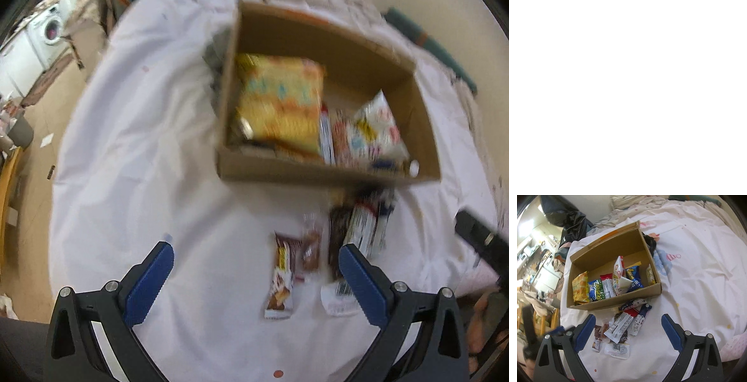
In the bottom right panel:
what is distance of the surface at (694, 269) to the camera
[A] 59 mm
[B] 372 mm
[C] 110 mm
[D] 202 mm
D
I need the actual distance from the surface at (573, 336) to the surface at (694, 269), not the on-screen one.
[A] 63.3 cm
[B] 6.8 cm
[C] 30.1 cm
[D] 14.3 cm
C
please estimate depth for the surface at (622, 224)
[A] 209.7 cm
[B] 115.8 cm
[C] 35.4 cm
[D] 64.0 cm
D
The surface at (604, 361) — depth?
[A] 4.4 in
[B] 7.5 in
B
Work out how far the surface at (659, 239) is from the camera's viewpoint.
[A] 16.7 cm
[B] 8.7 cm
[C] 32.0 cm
C
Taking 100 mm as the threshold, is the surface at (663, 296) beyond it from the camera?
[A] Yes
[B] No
A
